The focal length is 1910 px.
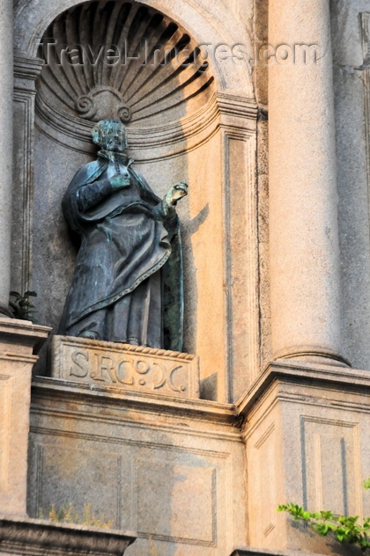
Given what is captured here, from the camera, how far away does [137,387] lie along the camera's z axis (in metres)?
13.2

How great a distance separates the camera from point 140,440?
13.0 meters

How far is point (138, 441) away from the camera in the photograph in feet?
42.6

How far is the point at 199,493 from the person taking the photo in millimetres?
12951

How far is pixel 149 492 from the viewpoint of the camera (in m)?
12.8

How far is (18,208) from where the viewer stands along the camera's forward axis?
44.5 ft

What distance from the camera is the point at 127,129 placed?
14.9 meters

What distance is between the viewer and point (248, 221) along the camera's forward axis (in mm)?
14130

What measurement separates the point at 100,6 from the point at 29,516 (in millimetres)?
4370

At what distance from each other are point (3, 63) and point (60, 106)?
1399 mm

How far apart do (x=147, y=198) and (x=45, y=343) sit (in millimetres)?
1636

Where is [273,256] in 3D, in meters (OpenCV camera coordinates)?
(0.63, -0.15, 13.65)

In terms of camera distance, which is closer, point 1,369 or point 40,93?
point 1,369

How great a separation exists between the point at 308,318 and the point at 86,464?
1863mm

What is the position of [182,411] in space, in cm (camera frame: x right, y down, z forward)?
(-2, 92, 1320)

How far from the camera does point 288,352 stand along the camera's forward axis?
13189 millimetres

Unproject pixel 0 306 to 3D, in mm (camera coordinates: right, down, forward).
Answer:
(-1210, 188, 12558)

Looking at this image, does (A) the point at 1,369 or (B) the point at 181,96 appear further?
(B) the point at 181,96

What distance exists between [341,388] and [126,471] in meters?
1.55

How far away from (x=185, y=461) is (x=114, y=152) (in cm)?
266
